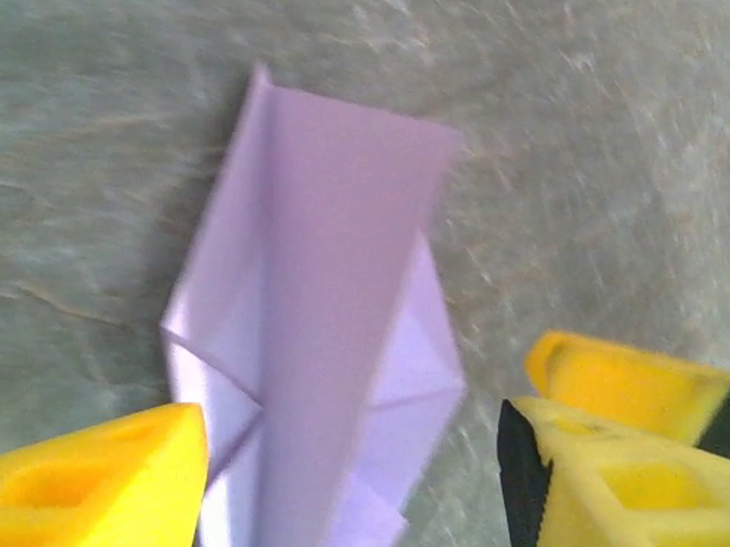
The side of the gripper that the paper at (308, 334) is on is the left.
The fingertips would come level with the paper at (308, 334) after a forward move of 6.1 centimeters.
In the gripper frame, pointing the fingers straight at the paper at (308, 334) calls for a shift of 1.1 centimeters left and 2.8 centimeters down.
